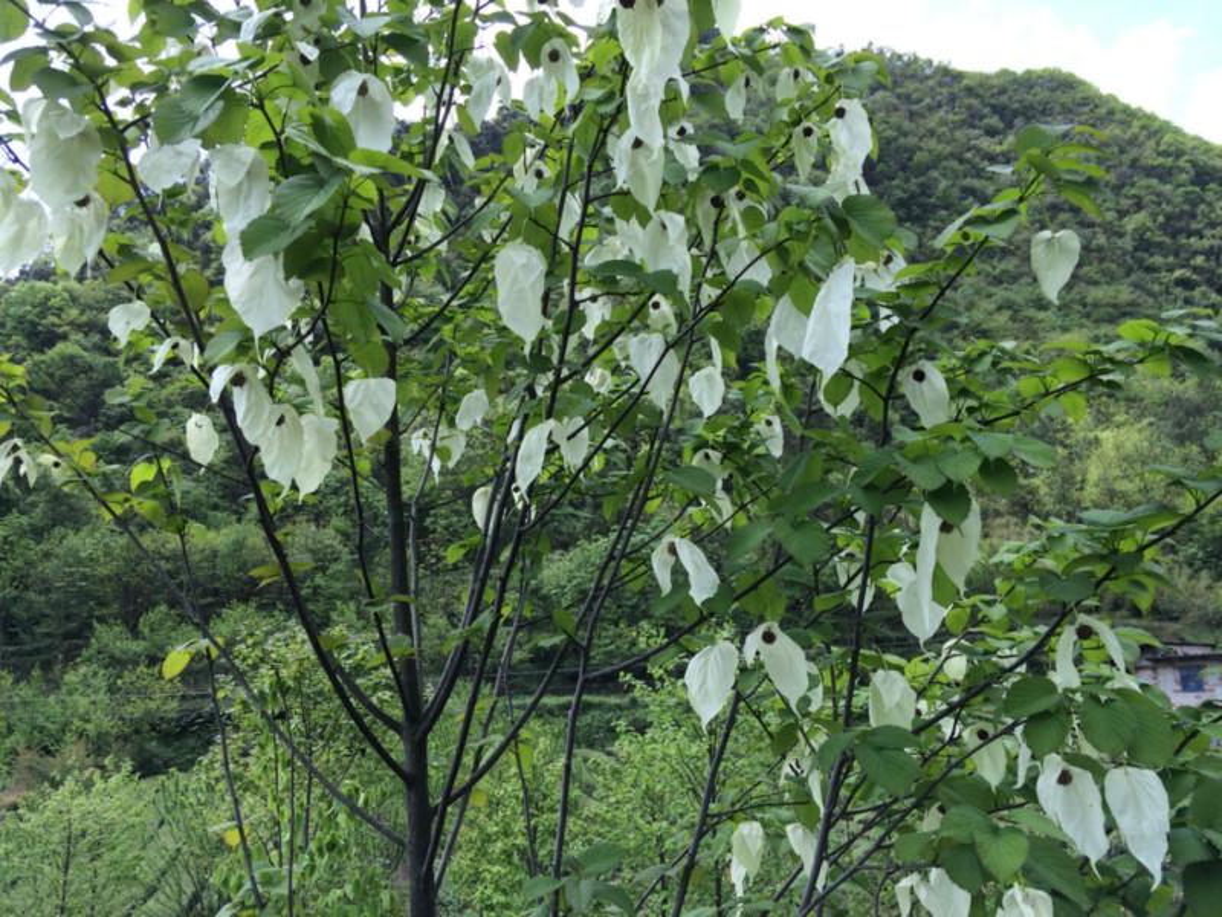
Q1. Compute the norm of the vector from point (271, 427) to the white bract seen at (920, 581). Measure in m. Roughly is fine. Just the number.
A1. 0.7

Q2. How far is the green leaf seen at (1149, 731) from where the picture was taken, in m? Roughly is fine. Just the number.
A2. 1.4

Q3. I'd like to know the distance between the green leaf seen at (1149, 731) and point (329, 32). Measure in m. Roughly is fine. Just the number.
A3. 1.2

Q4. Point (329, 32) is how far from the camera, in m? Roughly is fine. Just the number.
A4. 1.4

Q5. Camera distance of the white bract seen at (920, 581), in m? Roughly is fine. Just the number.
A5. 1.4

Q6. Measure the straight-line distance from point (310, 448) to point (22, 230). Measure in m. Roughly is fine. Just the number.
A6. 0.4

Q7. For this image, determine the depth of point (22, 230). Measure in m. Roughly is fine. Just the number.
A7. 1.4

